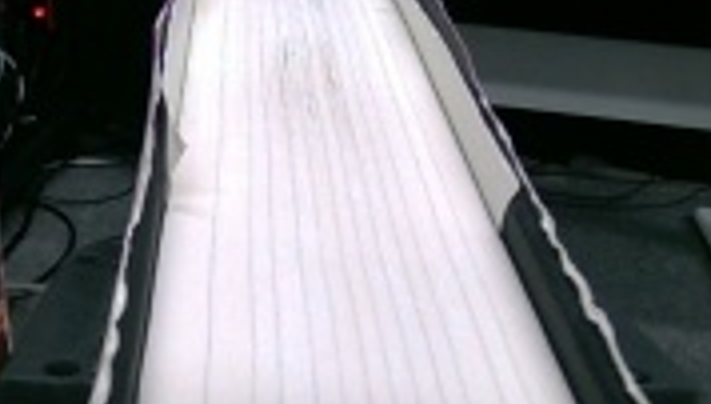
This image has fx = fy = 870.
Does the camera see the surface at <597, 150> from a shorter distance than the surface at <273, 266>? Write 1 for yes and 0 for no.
0
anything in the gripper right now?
Can't tell from this frame, no gripper fingers are clearly visible.
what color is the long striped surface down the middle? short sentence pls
It's white with thin grey lines running along it.
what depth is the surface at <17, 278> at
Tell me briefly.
About 58.1 inches from the camera.
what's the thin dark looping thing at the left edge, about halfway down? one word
Cable
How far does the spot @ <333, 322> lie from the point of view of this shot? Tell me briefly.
Close to 4.2 inches.
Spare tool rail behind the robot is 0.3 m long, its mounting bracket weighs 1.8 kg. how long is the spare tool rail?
The spare tool rail is 0.3 m long.
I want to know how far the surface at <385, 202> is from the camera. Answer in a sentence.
I'd say 6.0 inches.
